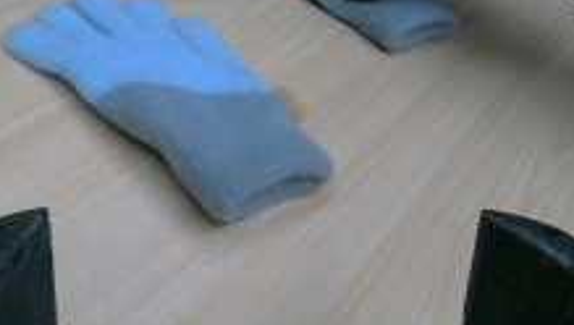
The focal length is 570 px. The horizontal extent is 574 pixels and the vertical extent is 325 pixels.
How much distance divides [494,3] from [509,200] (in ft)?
0.607

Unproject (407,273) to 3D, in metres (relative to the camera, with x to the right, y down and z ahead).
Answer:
(0.041, 0.038, 0.199)

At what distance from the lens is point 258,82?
233 millimetres

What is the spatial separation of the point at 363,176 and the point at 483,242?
133 mm

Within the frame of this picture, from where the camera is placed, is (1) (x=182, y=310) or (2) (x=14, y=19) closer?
(1) (x=182, y=310)

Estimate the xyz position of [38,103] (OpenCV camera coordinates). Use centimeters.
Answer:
(-9.1, -2.2, 20.0)

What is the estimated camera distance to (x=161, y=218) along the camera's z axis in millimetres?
182

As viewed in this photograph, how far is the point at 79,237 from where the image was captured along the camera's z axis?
16.7cm

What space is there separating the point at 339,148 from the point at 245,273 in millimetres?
79

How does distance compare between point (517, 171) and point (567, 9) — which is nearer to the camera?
point (517, 171)

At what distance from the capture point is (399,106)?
271 mm

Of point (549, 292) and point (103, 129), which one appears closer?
point (549, 292)

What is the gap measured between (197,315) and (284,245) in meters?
0.042

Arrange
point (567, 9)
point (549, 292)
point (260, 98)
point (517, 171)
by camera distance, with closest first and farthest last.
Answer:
point (549, 292), point (260, 98), point (517, 171), point (567, 9)

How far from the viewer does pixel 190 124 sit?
191mm

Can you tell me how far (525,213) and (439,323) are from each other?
79 mm

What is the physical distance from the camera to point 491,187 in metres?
0.250

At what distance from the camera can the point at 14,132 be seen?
187mm

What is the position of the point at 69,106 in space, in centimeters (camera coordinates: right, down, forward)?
(-8.1, -2.1, 20.4)

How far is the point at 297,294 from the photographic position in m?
0.178

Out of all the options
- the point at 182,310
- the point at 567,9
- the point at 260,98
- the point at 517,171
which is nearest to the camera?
the point at 182,310

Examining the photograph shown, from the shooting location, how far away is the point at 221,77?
0.745 feet
